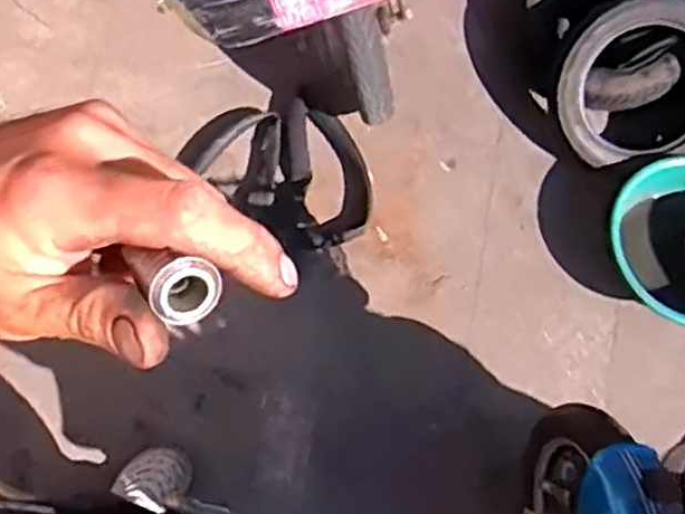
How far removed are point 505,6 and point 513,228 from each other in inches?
21.72

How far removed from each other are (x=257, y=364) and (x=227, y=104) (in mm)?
574

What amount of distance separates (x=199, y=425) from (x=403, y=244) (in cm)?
56.8

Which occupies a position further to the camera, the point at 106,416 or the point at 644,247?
the point at 644,247

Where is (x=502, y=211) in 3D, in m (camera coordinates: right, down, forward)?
(0.337, -0.095, 1.653)

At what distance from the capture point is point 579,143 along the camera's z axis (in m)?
1.63

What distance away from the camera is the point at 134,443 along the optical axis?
58.82 inches

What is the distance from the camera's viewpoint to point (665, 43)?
1.60 m

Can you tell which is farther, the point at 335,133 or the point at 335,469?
the point at 335,133

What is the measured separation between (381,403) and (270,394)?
0.22 m

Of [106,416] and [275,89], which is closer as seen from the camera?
[106,416]

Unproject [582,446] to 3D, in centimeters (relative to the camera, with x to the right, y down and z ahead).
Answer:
(41.6, 33.0, 135.4)

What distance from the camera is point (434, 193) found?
1.65 m

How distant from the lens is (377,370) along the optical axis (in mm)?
1564

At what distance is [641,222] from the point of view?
1657 millimetres

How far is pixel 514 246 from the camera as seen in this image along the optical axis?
5.390ft

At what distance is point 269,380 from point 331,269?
265 millimetres

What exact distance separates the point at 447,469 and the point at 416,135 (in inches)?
27.65

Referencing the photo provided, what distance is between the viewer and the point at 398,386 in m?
1.55

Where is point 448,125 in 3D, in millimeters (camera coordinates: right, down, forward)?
(229, -285, 1697)

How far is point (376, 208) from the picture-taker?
1.64 metres
